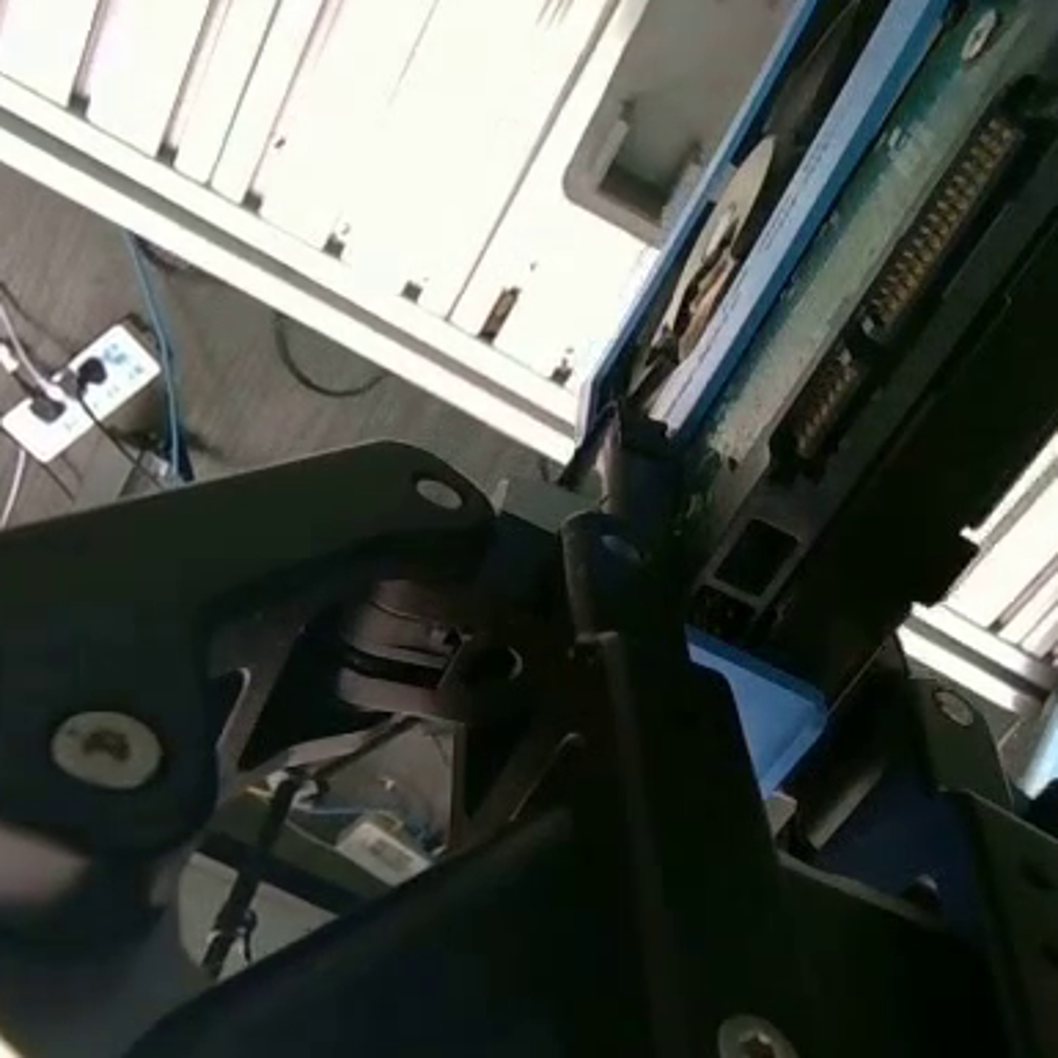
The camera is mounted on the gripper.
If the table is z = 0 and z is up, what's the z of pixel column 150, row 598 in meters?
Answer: Measured up from the table, pixel column 150, row 598 is at 0.443m.
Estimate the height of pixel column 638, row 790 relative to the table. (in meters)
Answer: Relative to the table, the height of pixel column 638, row 790 is 0.450m.
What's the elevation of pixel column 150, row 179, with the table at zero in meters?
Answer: Relative to the table, the height of pixel column 150, row 179 is 0.000m.
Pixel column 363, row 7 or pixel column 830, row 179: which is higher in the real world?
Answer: The one that's higher is pixel column 830, row 179.
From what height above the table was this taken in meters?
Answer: The camera is 0.511m above the table.
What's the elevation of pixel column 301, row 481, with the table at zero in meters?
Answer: Relative to the table, the height of pixel column 301, row 481 is 0.420m.
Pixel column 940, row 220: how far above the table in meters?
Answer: Pixel column 940, row 220 is 0.399m above the table.
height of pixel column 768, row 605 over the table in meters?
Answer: Measured up from the table, pixel column 768, row 605 is at 0.405m.
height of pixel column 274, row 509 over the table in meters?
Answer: Relative to the table, the height of pixel column 274, row 509 is 0.426m.
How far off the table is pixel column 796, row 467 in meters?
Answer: Measured up from the table, pixel column 796, row 467 is at 0.402m.
